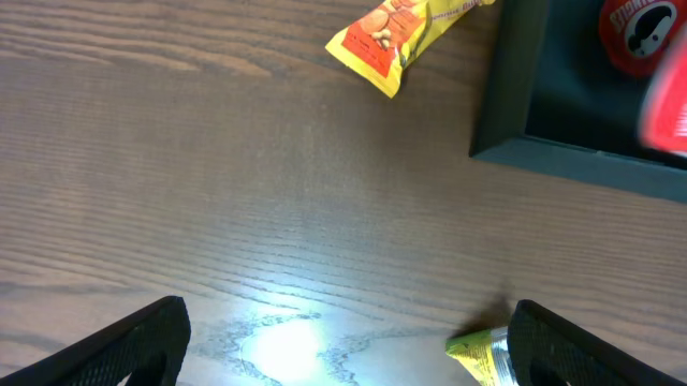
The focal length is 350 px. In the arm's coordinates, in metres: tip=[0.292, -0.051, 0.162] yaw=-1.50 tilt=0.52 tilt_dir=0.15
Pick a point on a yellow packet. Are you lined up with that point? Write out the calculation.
Yellow packet: at (378, 46)
Where the gripper would land: (355, 251)
Gap right in the image ≈ 0.016 m
Gap up in the image ≈ 0.148 m
Image right, in the arm's axes = (cos(yaw), sin(yaw)) = (cos(-1.50), sin(-1.50)) = (0.071, -0.997)
Image up, in the arm's axes = (-sin(yaw), cos(yaw)) = (0.997, 0.071)
Move = gap right · image right + gap up · image up = 0.016 · (0.071, -0.997) + 0.148 · (0.997, 0.071) = (0.149, -0.005) m
Target = tip + move = (0.292, -0.051) + (0.149, -0.005) = (0.441, -0.056) m
Distance to move = √(0.149² + (-0.005)²) = 0.149 m
Lined up (within 0.02 m)? 0.149 ≥ 0.02, so no
